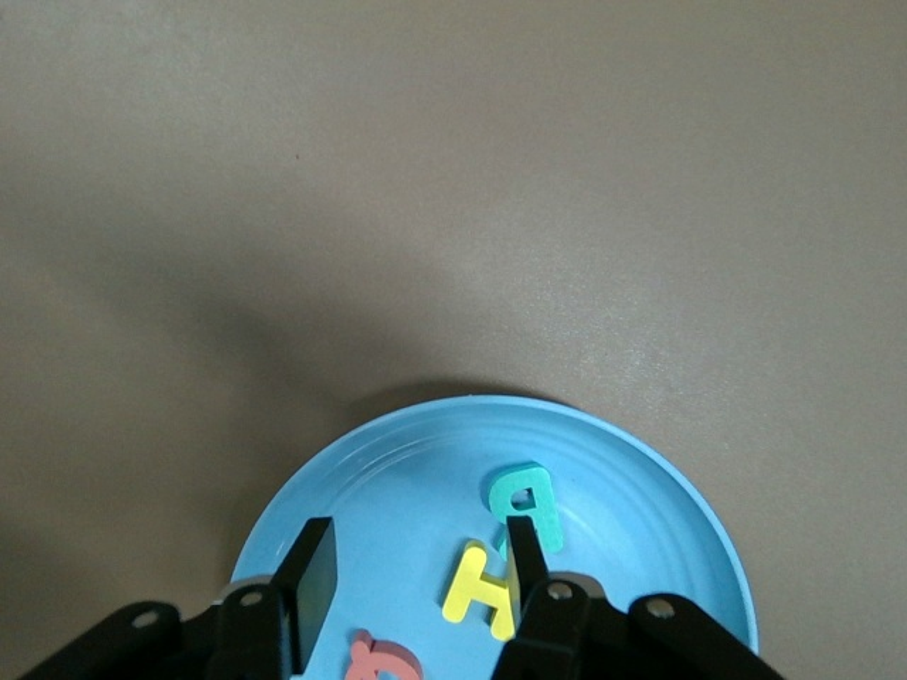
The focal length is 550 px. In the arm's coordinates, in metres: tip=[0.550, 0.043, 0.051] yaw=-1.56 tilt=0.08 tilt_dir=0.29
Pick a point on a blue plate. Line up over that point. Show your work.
Blue plate: at (401, 485)
Spot straight below the gripper: (430, 490)
Gap right in the picture ≈ -0.011 m
Gap up in the picture ≈ 0.002 m
Picture right, in the arm's axes = (cos(yaw), sin(yaw)) = (cos(-1.56), sin(-1.56)) = (0.011, -1.000)
Picture up, in the arm's axes = (-sin(yaw), cos(yaw)) = (1.000, 0.011)
Move = gap right × picture right + gap up × picture up = -0.011 × (0.011, -1.000) + 0.002 × (1.000, 0.011) = (0.002, 0.011) m
New position = tip + move = (0.550, 0.043) + (0.002, 0.011) = (0.552, 0.054) m
Length of the move = √(0.002² + 0.011²) = 0.011 m
Lined up already (within 0.02 m)? 0.011 < 0.02, so yes
